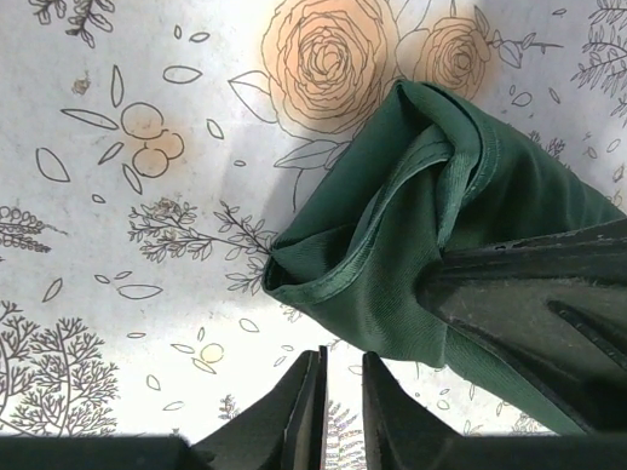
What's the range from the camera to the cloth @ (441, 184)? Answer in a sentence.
The estimated depth of the cloth @ (441, 184) from the camera is 133 mm.
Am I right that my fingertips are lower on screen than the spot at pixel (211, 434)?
No.
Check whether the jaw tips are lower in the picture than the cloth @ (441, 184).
Yes.
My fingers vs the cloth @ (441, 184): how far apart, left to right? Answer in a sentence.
The sideways correction needed to align the end effector with the cloth @ (441, 184) is 26 mm to the right.
